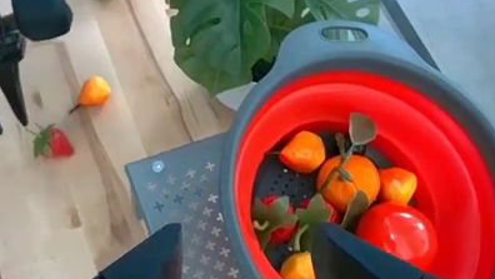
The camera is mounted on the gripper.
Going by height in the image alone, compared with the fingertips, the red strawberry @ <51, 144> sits higher.
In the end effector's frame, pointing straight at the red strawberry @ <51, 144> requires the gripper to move down.
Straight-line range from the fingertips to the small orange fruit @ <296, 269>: 16.9 centimeters.
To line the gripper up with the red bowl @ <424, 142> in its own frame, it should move 14.2 centimeters right and 2.7 centimeters down.
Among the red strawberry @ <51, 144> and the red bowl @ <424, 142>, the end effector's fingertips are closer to the red bowl.
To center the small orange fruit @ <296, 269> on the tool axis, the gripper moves 4.1 centimeters right and 9.6 centimeters down.
